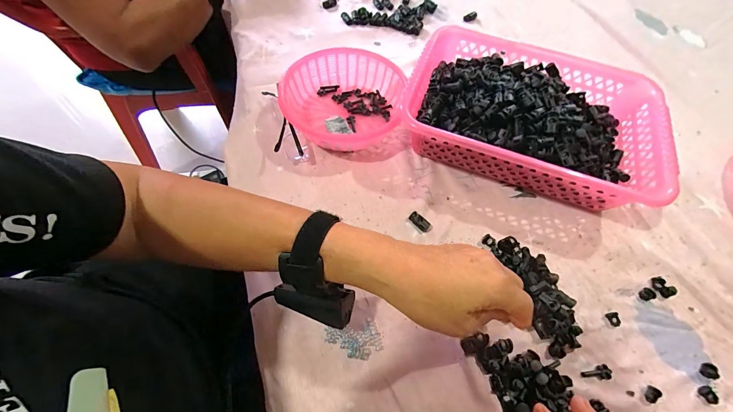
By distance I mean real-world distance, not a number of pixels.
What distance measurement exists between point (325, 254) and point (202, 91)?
633mm

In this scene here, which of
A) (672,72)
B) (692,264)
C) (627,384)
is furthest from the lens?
(672,72)

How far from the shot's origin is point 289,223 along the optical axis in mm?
255

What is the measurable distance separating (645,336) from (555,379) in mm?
123

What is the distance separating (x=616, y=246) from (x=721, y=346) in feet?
0.425

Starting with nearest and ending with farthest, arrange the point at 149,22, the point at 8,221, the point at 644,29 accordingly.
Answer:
1. the point at 8,221
2. the point at 149,22
3. the point at 644,29

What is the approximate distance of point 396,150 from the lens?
431 mm

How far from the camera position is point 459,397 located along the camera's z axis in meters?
0.288

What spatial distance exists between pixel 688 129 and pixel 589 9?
328 mm

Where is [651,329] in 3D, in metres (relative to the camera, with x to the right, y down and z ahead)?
(0.298, 0.129, 0.329)

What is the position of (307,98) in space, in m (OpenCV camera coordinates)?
(-0.087, -0.160, 0.467)

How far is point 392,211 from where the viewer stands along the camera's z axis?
38.2cm

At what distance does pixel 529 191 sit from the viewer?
40.3 cm

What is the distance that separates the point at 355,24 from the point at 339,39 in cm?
4.9

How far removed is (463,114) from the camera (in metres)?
0.382

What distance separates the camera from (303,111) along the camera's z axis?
45.0 centimetres

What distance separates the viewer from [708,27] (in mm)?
624

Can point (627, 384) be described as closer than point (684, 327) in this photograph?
Yes

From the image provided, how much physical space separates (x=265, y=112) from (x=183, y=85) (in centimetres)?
35.4

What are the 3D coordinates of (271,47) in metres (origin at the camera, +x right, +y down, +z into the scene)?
(-0.156, -0.261, 0.517)

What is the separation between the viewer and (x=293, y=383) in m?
0.289

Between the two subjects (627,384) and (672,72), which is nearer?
(627,384)

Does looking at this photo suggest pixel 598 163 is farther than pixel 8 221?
Yes
